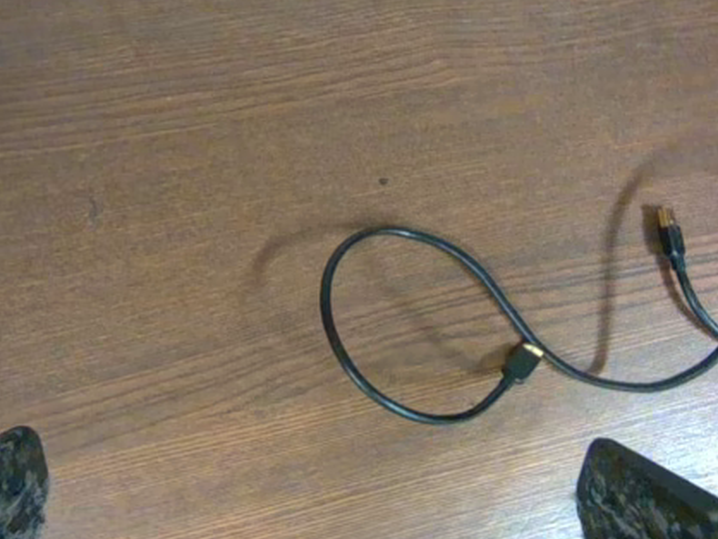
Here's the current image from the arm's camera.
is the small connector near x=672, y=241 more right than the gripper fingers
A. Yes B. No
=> A
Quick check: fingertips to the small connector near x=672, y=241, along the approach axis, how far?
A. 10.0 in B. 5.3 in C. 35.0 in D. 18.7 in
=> A
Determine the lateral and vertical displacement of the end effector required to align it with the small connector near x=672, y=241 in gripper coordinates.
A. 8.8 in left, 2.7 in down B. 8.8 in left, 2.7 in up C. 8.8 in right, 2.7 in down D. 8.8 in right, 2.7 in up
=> C
